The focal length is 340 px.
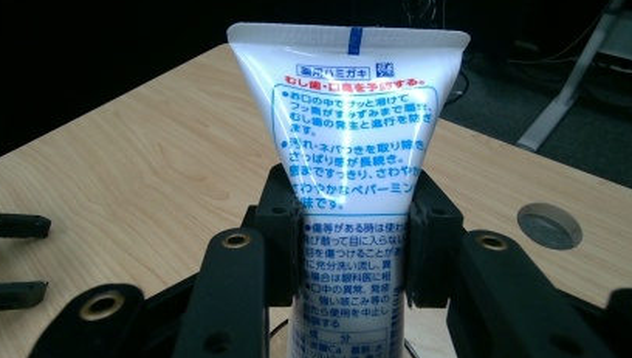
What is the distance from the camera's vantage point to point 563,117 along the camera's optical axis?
1363 millimetres

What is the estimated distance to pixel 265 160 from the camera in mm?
378

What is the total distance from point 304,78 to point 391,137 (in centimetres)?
2.6

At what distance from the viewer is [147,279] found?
288 millimetres

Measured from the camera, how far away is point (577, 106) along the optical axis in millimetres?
1404

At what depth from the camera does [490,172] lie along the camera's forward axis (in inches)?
13.25

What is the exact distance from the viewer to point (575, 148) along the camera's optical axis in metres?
1.245

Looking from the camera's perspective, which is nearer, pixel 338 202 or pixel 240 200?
pixel 338 202

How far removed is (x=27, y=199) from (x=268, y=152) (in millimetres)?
270

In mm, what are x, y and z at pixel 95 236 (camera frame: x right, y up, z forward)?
(-214, -56, 326)

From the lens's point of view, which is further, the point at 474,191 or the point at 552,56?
the point at 552,56

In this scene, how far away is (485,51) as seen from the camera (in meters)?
1.588

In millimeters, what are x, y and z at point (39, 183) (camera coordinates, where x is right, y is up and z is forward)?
(-318, -5, 385)

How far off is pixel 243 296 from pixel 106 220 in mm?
347

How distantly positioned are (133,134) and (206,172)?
0.140 meters

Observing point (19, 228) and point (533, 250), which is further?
point (19, 228)

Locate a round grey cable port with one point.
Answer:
[549,225]

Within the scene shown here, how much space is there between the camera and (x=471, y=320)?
66 mm
